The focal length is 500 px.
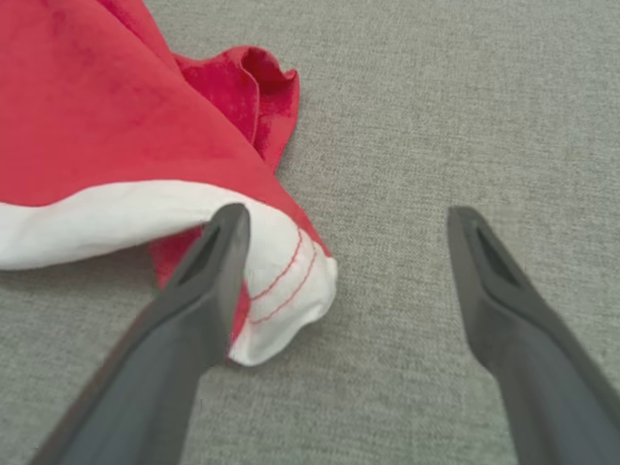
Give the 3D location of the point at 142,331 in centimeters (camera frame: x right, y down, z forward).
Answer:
(-2.4, 1.4, 7.6)

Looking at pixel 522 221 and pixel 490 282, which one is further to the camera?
pixel 522 221

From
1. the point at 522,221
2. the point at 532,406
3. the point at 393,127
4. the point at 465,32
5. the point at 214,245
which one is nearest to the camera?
the point at 532,406

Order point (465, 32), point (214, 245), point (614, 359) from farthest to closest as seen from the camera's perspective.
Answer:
point (465, 32), point (614, 359), point (214, 245)

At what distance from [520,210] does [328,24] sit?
0.433 feet

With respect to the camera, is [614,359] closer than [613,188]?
Yes

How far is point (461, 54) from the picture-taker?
211mm

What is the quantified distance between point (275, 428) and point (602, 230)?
11.2cm

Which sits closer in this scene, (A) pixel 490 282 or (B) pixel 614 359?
(A) pixel 490 282

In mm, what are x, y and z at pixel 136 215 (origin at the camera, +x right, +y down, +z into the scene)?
(-44, -5, 131)

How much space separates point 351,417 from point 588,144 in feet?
0.417

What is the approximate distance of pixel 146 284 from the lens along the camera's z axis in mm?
151

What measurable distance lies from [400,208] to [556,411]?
0.099 metres

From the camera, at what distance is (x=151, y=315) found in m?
0.080

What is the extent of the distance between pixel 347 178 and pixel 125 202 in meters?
0.072

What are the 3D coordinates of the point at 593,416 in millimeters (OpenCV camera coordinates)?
(35, 23, 64)

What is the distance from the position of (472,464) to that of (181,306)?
80 millimetres

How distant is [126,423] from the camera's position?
0.065m

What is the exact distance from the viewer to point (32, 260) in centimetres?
14.0

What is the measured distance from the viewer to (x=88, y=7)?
183 millimetres

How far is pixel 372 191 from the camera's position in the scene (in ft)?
0.543

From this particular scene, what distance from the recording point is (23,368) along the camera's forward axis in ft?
0.456

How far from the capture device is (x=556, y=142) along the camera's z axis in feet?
0.574
